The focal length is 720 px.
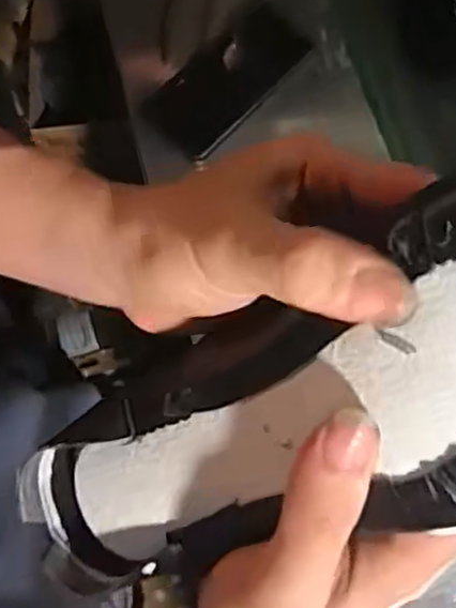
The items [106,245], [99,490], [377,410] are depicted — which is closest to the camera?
[377,410]

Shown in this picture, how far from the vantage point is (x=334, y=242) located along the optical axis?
0.655 feet

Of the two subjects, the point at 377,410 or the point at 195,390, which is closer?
the point at 377,410

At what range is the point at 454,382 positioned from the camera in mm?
204

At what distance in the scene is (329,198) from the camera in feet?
0.78

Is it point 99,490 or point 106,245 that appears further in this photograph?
point 99,490

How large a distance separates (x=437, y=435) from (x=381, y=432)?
1.6 centimetres

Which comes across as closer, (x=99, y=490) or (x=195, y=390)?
(x=195, y=390)

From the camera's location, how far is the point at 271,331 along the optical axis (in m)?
0.24

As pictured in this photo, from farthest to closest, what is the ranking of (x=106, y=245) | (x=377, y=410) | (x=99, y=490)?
(x=99, y=490)
(x=106, y=245)
(x=377, y=410)

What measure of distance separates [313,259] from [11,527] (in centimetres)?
24.6

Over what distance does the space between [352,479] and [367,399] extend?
0.077 ft

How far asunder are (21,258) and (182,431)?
0.308 ft

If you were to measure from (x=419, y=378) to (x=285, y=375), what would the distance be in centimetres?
4.6

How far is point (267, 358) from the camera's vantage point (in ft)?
0.80

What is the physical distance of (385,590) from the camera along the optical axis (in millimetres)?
254

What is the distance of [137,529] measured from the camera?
29.3 centimetres

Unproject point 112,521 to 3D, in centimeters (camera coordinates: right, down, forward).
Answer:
(-4.4, 8.3, 29.7)

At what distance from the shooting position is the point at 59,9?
1726 mm

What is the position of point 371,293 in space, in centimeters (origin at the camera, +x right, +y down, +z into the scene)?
(4.0, -0.3, 20.0)

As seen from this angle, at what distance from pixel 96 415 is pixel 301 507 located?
0.328 feet

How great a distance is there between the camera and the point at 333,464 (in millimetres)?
219

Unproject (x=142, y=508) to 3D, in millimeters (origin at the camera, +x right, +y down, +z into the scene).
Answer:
(-32, 76, 288)
